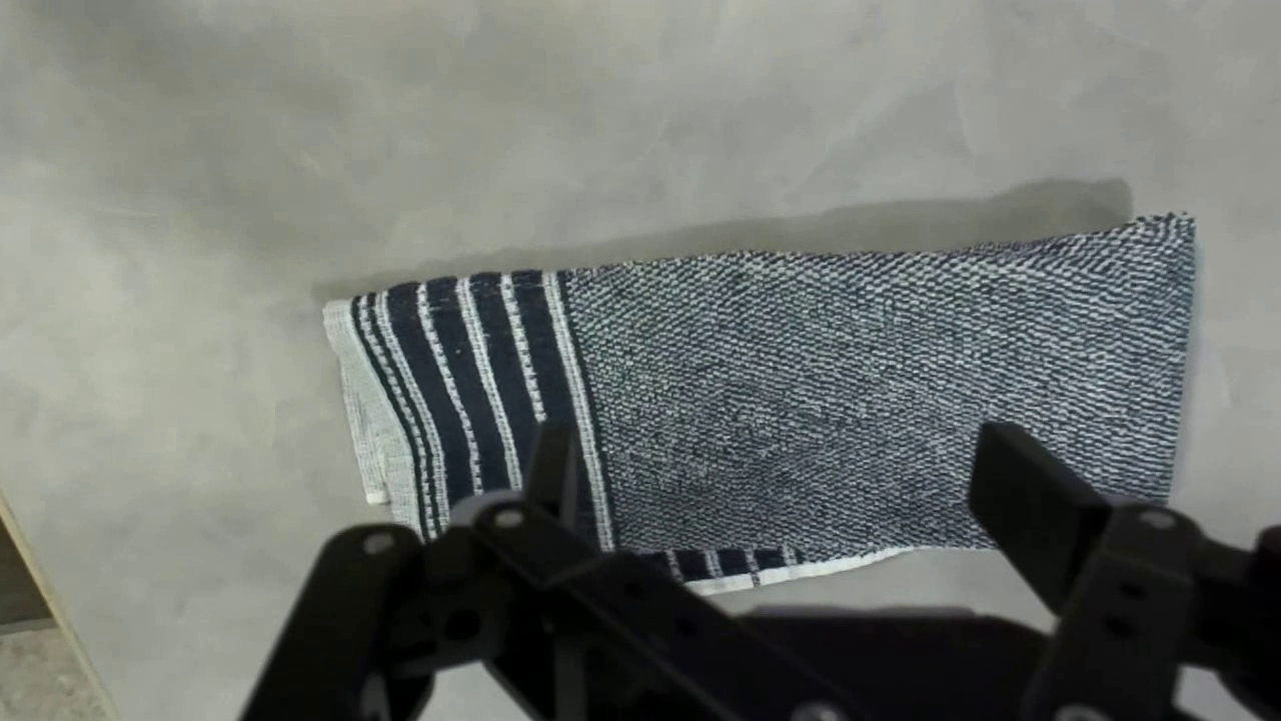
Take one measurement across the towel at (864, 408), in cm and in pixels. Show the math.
Actual size ≈ 39.4 cm
Opposite edges: (357, 452), (1182, 382)
Size in pixels = √((1182 - 357)² + (452 - 382)²) = 828 px
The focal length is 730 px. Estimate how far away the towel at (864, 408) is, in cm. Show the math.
Distance = focal length · actual size / size in pixels = 730 · 39.4 / 828 = 34.7 cm
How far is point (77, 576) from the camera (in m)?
0.41
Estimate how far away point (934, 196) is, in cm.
33.1
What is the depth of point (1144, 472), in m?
0.35
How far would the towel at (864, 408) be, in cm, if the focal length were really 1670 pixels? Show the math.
Distance = focal length · actual size / size in pixels = 1670 · 39.4 / 828 = 79.5 cm
